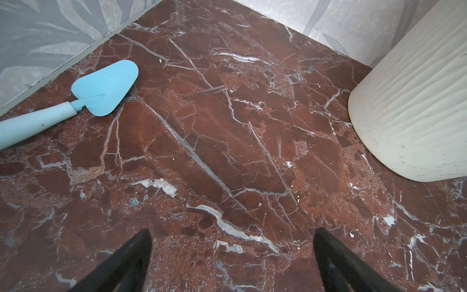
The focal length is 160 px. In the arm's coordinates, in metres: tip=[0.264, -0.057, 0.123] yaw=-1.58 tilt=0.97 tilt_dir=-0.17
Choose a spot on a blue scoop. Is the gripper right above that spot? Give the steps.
Blue scoop: at (99, 89)
Spot straight below the gripper: (209, 240)
Error right in the image ≈ -0.169 m
Error up in the image ≈ 0.180 m
Image right, in the arm's axes = (cos(yaw), sin(yaw)) = (cos(-1.58), sin(-1.58)) = (-0.009, -1.000)
Image up, in the arm's axes = (-sin(yaw), cos(yaw)) = (1.000, -0.009)
Move = error right × image right + error up × image up = -0.169 × (-0.009, -1.000) + 0.180 × (1.000, -0.009) = (0.182, 0.167) m
Target = tip + move = (0.264, -0.057) + (0.182, 0.167) = (0.446, 0.110) m
Length of the move = √(0.182² + 0.167²) = 0.247 m
Lined up (within 0.02 m)? 0.247 ≥ 0.02, so no
